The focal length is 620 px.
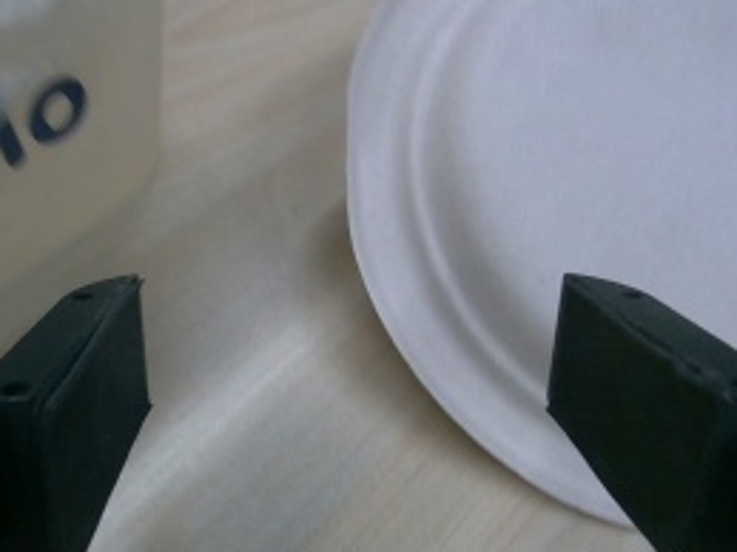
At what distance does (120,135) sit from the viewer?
0.465 feet

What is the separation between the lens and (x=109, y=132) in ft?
0.45

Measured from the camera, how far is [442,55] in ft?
0.51

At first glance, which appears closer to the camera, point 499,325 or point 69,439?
point 69,439

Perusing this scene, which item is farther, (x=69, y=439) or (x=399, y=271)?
(x=399, y=271)

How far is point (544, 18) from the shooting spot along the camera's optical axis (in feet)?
0.52

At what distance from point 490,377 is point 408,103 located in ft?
0.23

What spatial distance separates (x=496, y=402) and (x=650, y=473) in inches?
2.87

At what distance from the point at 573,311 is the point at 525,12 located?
0.310ft

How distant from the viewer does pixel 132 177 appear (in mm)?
158

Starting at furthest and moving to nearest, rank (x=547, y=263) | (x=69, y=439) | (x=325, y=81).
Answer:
1. (x=325, y=81)
2. (x=547, y=263)
3. (x=69, y=439)

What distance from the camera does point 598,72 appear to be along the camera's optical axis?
157mm

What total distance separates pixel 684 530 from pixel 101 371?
0.07 m

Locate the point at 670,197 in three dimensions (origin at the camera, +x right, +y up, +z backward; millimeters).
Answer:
(72, 19, -156)

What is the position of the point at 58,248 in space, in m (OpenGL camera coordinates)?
(-0.078, 0.007, -0.147)

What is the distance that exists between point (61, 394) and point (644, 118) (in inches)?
5.76

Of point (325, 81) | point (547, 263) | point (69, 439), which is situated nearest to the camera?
point (69, 439)

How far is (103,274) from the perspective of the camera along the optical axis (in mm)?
154

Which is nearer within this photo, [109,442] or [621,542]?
[109,442]

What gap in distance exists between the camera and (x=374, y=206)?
0.15 m

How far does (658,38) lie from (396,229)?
0.08 metres

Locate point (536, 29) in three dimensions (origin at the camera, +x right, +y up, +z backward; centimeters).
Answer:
(4.1, 6.1, -15.7)

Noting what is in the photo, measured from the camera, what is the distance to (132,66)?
0.13 m
